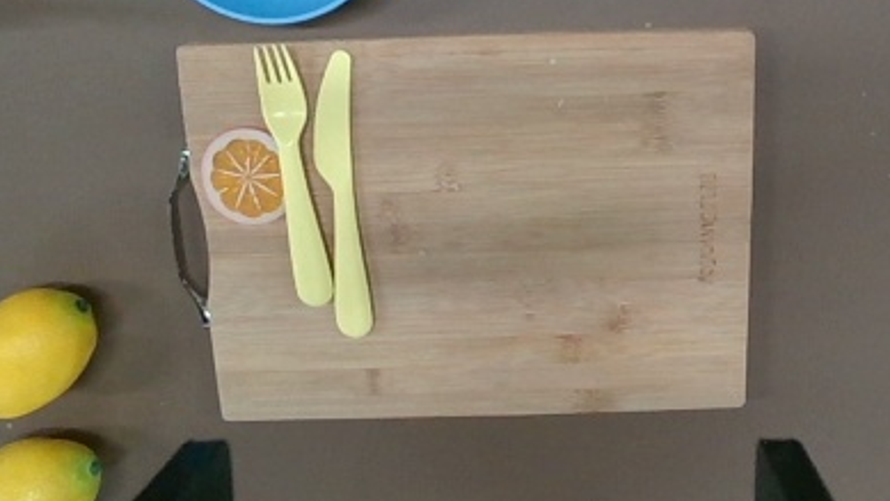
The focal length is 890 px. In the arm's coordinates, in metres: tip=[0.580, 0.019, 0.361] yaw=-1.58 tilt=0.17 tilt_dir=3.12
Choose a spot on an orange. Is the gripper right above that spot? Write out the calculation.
Orange: pixel (241, 158)
Where the gripper would land: (534, 77)
Gap right in the image ≈ -0.170 m
Gap up in the image ≈ -0.043 m
Image right, in the arm's axes = (cos(yaw), sin(yaw)) = (cos(-1.58), sin(-1.58)) = (-0.009, -1.000)
Image up, in the arm's axes = (-sin(yaw), cos(yaw)) = (1.000, -0.009)
Move = gap right × image right + gap up × image up = -0.170 × (-0.009, -1.000) + (-0.043) × (1.000, -0.009) = (-0.041, 0.170) m
Target = tip + move = (0.580, 0.019) + (-0.041, 0.170) = (0.539, 0.189) m
Distance to move = √((-0.041)² + 0.170²) = 0.175 m
Lined up (within 0.02 m)? 0.175 ≥ 0.02, so no
